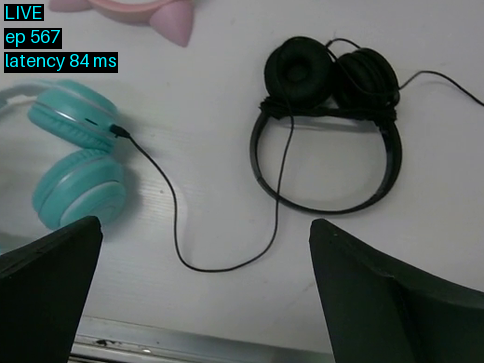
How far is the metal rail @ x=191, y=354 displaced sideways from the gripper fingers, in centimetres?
Estimate: 2.0 centimeters left.
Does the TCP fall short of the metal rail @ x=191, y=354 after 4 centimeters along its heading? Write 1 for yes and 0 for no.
0
